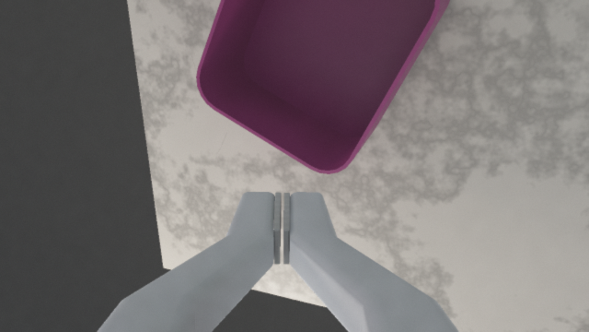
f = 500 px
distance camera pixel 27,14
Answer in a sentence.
It's about 160.3 cm away.
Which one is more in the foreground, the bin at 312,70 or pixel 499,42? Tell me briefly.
Should be pixel 499,42.
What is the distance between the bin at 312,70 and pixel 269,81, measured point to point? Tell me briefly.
Roughly 3.8 cm.
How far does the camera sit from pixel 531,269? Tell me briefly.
Roughly 37.8 cm.
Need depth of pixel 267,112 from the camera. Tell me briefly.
Approximately 36.8 cm.
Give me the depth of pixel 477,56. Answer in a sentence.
I'd say 33.6 cm.
